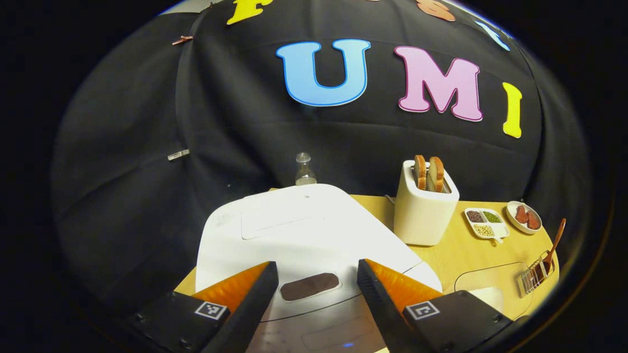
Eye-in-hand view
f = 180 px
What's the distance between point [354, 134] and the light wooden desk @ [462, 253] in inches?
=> 20.8
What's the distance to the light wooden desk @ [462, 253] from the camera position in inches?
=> 11.1
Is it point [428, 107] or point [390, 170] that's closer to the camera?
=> point [428, 107]
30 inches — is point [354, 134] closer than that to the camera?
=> Yes.
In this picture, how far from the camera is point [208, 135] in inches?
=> 26.8
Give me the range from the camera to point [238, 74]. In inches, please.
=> 22.0
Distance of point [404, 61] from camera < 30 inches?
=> Yes.
